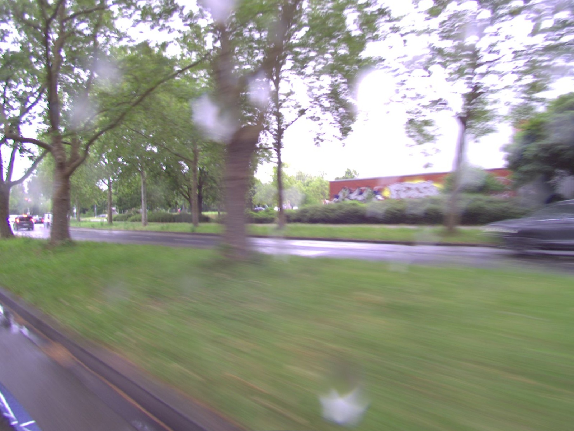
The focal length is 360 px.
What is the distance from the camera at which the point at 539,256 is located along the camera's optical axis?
1024cm

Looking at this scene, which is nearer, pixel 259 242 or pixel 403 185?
pixel 259 242

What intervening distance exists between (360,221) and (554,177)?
1200 cm

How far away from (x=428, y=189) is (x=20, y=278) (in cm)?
2898

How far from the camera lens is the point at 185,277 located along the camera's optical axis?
27.5ft

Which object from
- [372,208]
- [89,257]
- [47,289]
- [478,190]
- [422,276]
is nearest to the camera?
[422,276]

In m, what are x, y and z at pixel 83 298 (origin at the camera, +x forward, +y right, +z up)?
(13.32, -7.63, -3.02)

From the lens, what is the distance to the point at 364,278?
7037 millimetres

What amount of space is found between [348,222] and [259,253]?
43.2ft

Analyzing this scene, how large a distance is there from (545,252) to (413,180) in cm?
2179

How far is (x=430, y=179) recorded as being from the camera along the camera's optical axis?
30.6 meters

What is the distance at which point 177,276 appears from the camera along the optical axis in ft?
26.7

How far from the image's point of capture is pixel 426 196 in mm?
30789

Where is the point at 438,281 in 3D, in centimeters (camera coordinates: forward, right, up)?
(653, 274, -116)

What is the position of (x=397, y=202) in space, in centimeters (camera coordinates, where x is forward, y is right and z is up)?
(3230, 991, 115)

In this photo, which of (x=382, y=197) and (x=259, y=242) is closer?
(x=259, y=242)

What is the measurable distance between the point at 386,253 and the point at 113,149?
852 inches

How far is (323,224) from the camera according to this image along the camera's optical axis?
29250 mm

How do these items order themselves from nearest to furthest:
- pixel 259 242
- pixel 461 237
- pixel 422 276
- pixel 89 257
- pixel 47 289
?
pixel 422 276
pixel 47 289
pixel 89 257
pixel 461 237
pixel 259 242

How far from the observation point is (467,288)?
593 centimetres

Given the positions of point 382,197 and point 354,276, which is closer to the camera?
point 354,276

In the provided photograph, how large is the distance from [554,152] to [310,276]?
744 inches

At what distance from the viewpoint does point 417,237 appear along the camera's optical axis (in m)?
18.8
